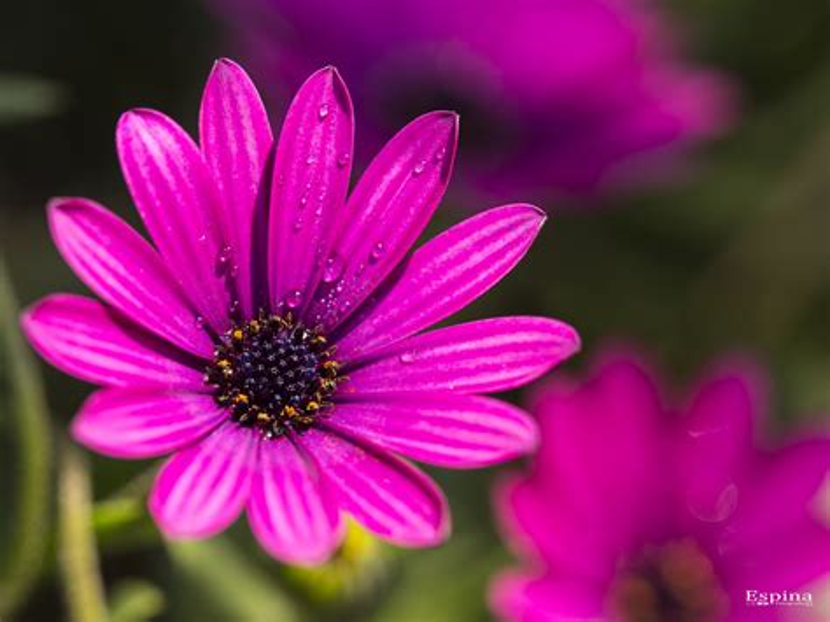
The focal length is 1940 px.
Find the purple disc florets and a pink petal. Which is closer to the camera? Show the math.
Purple disc florets: at (274, 374), depth ≈ 21.2 cm
Pink petal: at (235, 163), depth ≈ 18.6 cm
Comparison: 18.6 < 21.2
Answer: pink petal
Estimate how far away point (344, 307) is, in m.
0.20
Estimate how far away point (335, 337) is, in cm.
20.8
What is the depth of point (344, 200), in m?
0.19
